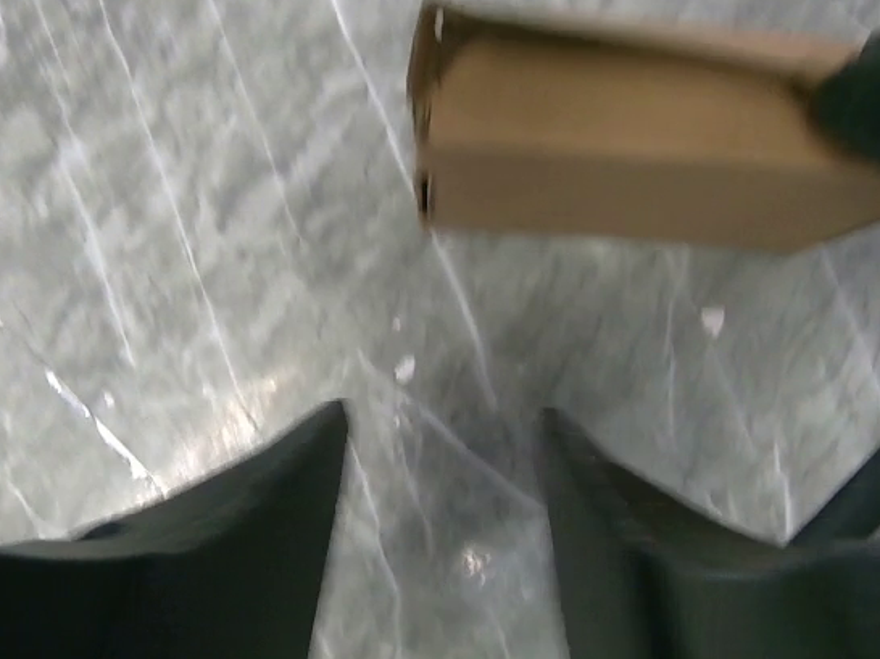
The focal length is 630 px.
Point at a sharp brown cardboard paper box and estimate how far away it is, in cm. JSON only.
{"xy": [558, 126], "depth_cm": 12.6}
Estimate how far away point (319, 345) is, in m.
0.21
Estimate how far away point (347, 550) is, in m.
0.21
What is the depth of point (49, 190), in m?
0.20
